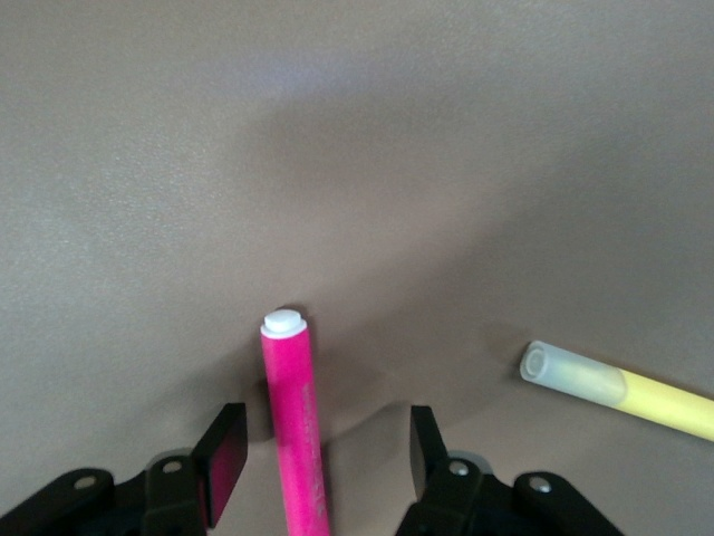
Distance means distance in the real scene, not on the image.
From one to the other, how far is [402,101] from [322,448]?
0.13 meters

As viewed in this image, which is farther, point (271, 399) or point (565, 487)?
point (271, 399)

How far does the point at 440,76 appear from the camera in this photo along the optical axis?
13.7 centimetres

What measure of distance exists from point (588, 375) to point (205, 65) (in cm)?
17.0

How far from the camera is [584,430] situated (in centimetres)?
17.3

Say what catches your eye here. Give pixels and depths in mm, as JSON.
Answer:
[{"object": "yellow pen", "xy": [625, 392], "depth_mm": 163}, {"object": "magenta pen", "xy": [292, 423], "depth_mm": 146}]

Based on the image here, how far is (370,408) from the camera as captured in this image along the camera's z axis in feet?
0.53

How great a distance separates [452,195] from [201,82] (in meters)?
0.09

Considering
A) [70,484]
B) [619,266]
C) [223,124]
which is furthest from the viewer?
[619,266]

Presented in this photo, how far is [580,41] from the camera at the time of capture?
0.456 ft

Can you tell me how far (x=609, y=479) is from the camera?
179 millimetres

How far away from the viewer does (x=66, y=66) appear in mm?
127

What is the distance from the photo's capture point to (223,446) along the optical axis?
131mm

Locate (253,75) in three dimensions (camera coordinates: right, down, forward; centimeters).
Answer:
(-3.3, -6.0, 13.2)

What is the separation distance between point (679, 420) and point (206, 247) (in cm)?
19.1

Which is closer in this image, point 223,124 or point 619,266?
point 223,124

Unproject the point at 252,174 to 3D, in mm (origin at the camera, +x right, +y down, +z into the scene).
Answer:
(-34, -31, 139)

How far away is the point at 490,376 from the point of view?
6.42 inches
